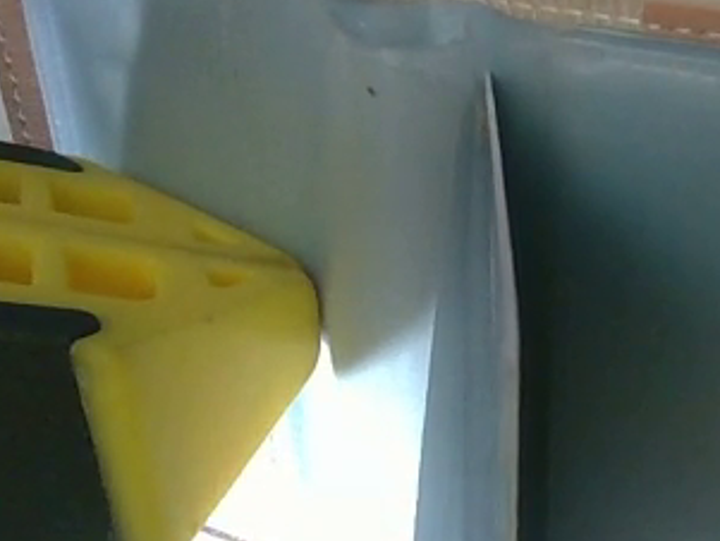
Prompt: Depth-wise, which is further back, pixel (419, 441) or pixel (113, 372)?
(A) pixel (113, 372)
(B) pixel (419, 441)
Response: B

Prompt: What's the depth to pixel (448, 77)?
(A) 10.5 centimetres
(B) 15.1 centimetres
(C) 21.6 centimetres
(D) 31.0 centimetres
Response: A

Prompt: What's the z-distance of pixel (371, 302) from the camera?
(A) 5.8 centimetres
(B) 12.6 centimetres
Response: B

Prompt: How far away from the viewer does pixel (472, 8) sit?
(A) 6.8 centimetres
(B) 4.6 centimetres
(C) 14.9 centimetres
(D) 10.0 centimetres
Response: D

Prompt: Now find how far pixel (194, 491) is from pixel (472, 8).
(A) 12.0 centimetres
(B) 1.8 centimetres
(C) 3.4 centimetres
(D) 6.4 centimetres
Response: D

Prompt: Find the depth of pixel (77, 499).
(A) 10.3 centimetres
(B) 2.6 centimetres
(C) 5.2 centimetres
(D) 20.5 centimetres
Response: A

